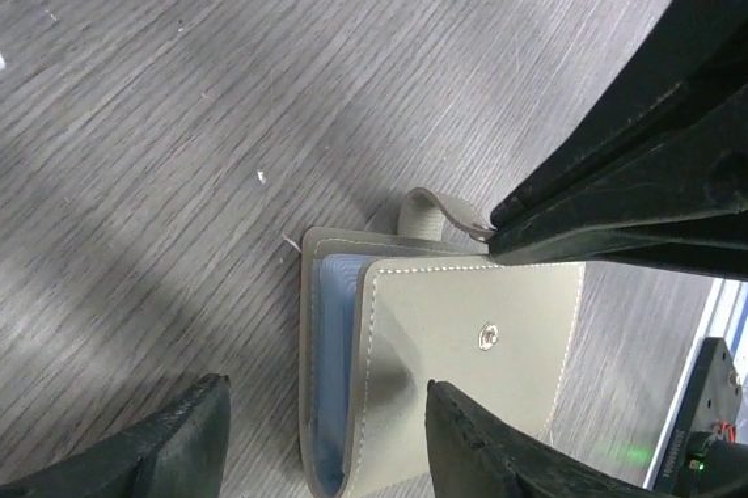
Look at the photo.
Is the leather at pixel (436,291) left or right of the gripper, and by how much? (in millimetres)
right 30 millimetres
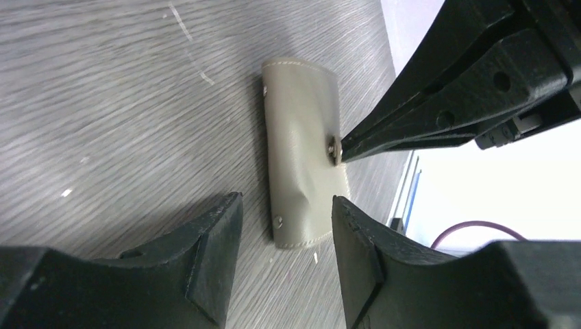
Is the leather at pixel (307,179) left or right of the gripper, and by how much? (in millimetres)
right 12 millimetres
